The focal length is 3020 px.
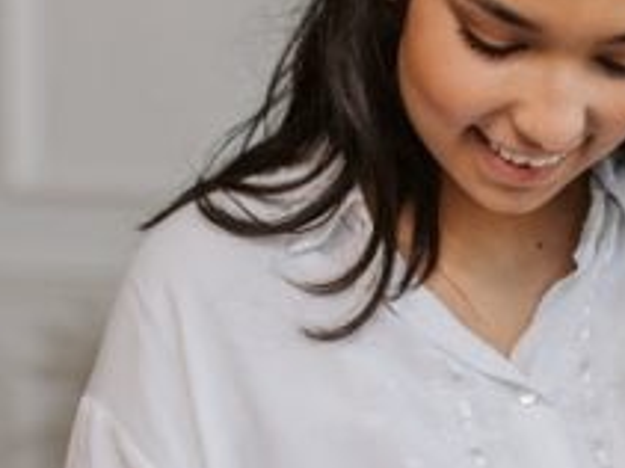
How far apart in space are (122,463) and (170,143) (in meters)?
2.24

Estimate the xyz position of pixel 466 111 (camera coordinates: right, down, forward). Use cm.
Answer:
(8, -6, 152)

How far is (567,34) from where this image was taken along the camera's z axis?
151cm

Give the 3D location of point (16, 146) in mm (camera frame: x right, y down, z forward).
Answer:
(-380, -112, 3913)

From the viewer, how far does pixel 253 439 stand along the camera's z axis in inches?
64.4

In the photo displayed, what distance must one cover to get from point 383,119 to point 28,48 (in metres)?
2.29

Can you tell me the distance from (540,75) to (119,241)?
237 centimetres

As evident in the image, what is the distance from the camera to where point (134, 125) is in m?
3.85

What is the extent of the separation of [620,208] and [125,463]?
0.32 meters

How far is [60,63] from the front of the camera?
12.8 feet

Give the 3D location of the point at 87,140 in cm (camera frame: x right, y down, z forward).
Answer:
(-29, -12, 388)

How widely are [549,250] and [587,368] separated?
3.0 inches

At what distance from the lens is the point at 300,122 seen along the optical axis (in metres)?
1.71

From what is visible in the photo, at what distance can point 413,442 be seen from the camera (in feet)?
5.38

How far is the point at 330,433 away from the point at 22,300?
234 cm

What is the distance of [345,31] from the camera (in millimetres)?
1642

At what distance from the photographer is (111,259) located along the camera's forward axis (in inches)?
152

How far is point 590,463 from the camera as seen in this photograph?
1652 mm
